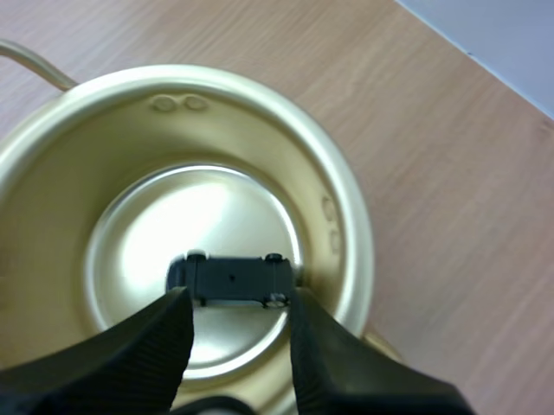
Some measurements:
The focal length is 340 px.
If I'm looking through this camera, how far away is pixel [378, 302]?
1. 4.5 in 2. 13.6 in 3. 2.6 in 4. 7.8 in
4. 7.8 in
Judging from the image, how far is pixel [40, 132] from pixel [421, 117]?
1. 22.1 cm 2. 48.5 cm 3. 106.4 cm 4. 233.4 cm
1. 22.1 cm
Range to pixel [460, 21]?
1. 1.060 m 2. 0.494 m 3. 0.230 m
3. 0.230 m
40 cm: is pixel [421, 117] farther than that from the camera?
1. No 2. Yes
1. No
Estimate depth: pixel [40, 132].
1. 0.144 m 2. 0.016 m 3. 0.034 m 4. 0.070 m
1. 0.144 m
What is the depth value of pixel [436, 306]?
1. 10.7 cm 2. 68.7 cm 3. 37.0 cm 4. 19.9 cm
4. 19.9 cm
